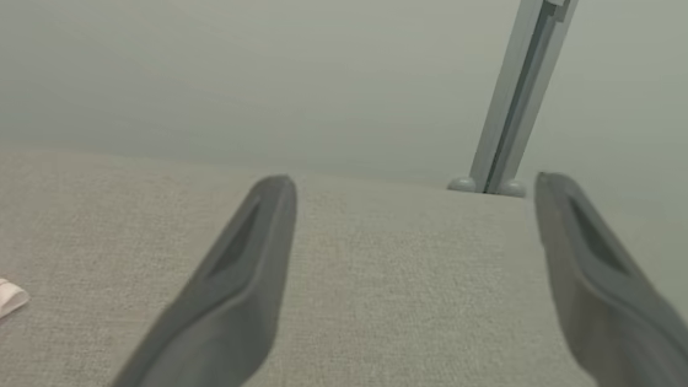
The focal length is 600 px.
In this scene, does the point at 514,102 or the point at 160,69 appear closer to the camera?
the point at 160,69

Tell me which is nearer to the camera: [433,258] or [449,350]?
[449,350]

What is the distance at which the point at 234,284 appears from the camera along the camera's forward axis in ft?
0.275

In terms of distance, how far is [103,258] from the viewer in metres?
0.337

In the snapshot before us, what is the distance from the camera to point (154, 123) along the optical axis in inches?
28.08

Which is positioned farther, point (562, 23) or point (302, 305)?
point (562, 23)

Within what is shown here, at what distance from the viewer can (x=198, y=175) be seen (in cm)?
44.1

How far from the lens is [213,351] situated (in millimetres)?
78

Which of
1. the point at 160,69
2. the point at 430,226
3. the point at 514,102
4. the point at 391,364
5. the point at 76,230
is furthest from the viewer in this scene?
the point at 514,102

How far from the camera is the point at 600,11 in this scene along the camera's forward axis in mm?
694

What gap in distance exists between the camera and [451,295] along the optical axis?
35.0cm

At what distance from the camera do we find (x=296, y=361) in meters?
0.290

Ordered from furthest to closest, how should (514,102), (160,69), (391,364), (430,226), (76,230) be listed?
(514,102) → (160,69) → (430,226) → (76,230) → (391,364)

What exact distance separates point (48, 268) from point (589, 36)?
0.640m

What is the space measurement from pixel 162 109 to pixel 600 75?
1.762ft

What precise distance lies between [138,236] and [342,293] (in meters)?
0.120

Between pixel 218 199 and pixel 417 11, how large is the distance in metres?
0.375

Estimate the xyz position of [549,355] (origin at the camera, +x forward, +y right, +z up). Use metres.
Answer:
(0.316, 0.110, -0.087)

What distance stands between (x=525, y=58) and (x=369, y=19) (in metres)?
0.208

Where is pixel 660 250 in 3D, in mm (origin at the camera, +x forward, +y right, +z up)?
(455, 252, -46)

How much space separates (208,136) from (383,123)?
0.681ft

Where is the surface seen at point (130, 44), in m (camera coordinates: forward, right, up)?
(0.666, -0.225, 0.160)

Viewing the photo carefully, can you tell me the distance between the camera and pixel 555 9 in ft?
2.274
